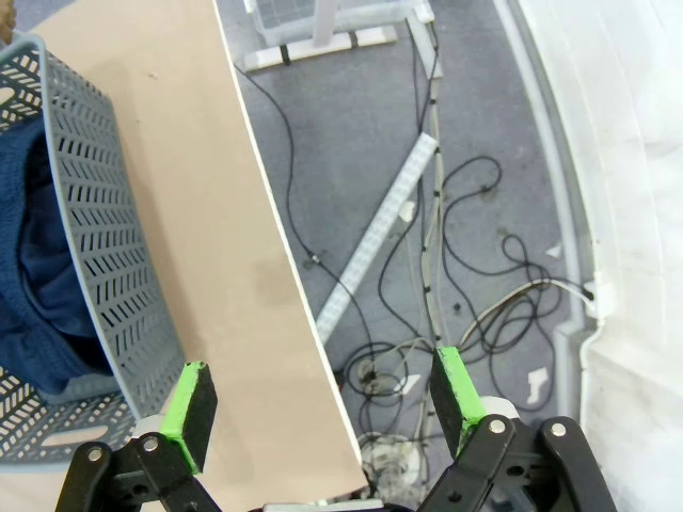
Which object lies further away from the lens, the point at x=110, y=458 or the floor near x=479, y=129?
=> The floor near x=479, y=129.
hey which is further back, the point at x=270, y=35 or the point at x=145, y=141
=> The point at x=270, y=35.
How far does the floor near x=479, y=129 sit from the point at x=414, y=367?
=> 845 millimetres.
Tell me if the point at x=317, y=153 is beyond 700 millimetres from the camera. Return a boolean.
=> True
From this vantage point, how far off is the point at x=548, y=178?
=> 1248 millimetres.
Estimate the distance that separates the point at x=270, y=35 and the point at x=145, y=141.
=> 984 millimetres.
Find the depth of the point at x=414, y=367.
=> 1297 millimetres.
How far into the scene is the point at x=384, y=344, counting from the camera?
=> 1278 millimetres.
